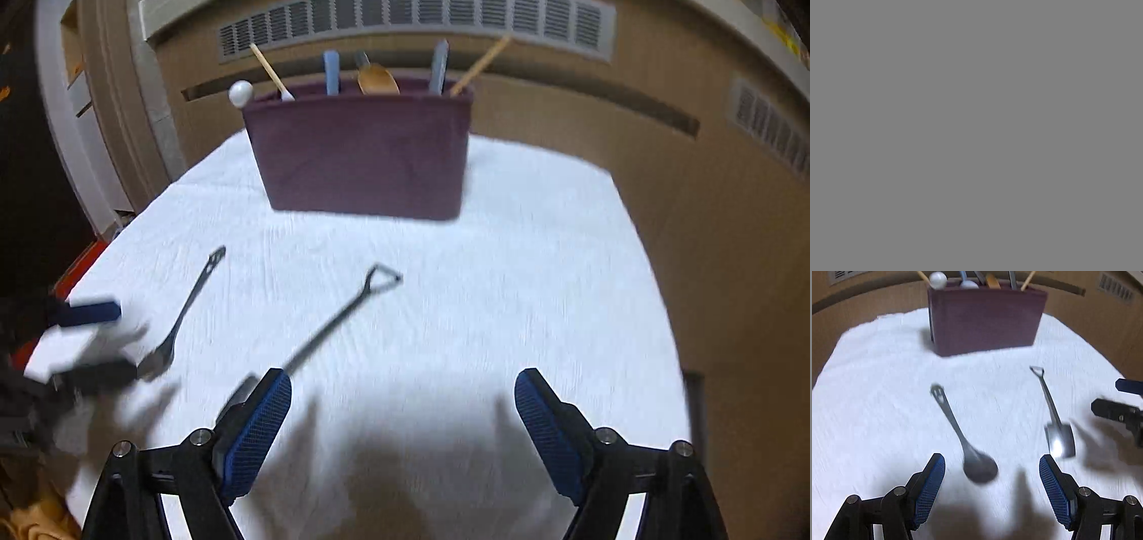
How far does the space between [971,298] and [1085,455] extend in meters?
0.235

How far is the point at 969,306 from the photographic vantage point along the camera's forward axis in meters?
0.206

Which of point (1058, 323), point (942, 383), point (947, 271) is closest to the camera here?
point (942, 383)

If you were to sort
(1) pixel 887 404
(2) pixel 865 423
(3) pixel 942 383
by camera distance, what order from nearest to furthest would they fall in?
1. (2) pixel 865 423
2. (1) pixel 887 404
3. (3) pixel 942 383

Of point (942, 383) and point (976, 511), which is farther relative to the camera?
point (942, 383)

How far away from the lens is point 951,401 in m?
0.198

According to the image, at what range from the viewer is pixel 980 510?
12.2 centimetres

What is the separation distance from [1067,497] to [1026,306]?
0.850ft

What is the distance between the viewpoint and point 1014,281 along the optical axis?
25.8 centimetres

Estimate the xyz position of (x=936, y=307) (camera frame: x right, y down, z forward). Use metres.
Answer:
(-0.056, -0.127, 0.197)

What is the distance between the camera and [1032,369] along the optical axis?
0.825ft

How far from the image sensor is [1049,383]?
0.233 meters

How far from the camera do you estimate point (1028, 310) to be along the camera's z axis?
0.237 meters

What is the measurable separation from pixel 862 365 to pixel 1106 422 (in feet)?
1.239

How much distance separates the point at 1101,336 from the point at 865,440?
0.840m

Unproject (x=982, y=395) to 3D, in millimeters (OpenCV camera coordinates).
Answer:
(6, -12, 207)

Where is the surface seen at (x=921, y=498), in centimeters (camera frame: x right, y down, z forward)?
(-2.8, 4.5, 7.4)

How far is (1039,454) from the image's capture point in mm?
158

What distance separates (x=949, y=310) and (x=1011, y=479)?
0.687ft

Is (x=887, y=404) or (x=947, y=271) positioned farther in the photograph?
(x=947, y=271)

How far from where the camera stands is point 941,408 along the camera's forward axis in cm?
19.0

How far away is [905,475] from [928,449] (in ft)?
0.107

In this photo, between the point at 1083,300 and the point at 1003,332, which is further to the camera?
the point at 1083,300
